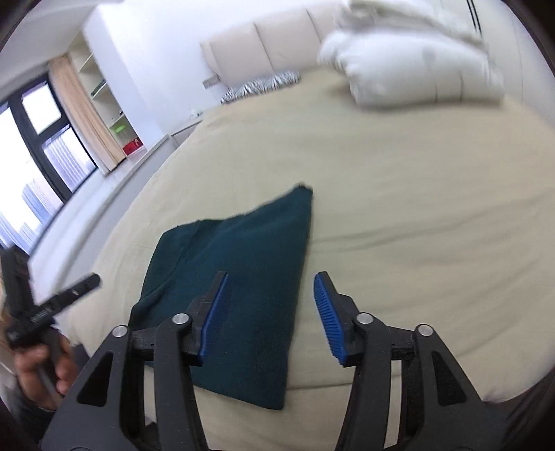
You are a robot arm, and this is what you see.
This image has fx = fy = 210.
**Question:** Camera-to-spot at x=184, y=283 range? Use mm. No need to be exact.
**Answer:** About 306 mm

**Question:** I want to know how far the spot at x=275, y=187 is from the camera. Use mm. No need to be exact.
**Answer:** About 421 mm

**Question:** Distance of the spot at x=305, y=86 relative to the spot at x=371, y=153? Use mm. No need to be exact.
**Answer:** About 927 mm

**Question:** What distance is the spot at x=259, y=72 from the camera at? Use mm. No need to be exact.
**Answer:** About 1387 mm

